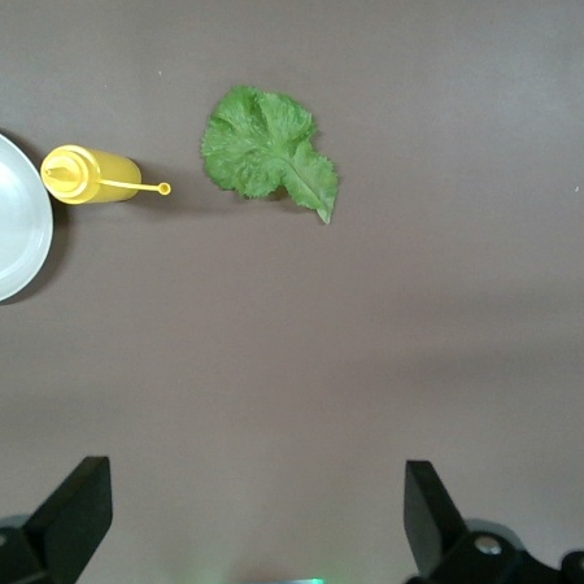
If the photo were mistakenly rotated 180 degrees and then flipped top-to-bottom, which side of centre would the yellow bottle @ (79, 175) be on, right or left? right
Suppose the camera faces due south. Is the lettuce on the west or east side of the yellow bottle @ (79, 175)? west
